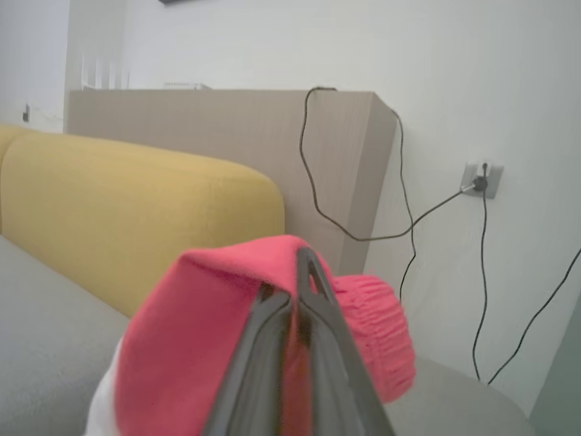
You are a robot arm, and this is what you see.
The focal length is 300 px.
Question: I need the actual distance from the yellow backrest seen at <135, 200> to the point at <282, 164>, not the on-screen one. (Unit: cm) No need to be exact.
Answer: 36

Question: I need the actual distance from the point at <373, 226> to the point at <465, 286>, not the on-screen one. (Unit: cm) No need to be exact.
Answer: 30

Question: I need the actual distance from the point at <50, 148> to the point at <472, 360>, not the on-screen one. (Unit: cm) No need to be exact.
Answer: 139

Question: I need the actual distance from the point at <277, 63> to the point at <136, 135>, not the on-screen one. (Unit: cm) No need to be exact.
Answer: 60

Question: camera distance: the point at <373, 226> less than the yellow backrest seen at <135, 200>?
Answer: No

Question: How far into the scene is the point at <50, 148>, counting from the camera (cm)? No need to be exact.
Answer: 88

